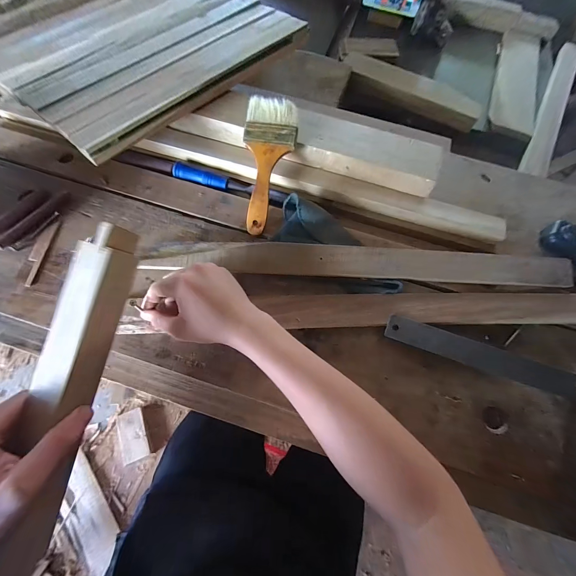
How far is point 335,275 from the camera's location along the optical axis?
1.176 ft

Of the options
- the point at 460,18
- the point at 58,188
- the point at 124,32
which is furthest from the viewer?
the point at 460,18

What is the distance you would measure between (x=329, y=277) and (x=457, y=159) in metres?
0.34

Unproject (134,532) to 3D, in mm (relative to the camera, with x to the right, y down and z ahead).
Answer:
(-193, 308, 345)

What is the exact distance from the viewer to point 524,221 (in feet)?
1.39

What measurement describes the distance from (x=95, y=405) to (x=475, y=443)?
1.24 meters

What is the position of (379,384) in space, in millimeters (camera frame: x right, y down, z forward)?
(108, 113, 321)

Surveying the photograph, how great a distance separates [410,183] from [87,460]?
4.343ft

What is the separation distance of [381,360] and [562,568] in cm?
135.5

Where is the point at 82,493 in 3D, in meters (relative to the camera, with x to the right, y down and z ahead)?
(-0.708, 0.710, 0.944)

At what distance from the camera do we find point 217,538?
34.7 centimetres

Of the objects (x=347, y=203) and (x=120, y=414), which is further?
(x=120, y=414)

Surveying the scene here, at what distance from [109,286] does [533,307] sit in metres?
0.50

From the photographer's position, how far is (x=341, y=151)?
0.39 m

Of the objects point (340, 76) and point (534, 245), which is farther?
point (340, 76)

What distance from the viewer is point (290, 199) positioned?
0.38 metres

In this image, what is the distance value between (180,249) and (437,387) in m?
0.36

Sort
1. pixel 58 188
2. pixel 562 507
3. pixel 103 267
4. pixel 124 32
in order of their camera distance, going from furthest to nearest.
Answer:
1. pixel 124 32
2. pixel 58 188
3. pixel 562 507
4. pixel 103 267

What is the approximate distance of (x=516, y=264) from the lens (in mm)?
367

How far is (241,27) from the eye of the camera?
0.44 m

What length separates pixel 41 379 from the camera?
0.23 m

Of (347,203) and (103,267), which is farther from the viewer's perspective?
(347,203)

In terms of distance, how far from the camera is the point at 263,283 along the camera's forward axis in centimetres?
36.8
